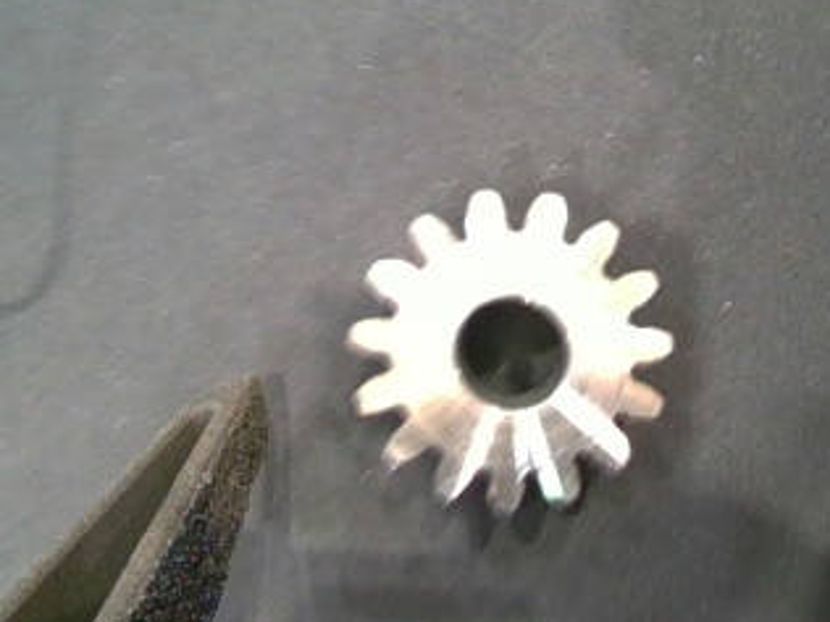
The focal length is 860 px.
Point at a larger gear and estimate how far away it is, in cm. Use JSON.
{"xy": [513, 347], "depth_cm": 12.2}
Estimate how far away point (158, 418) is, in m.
0.138
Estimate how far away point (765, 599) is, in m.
0.144
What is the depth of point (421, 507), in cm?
14.1
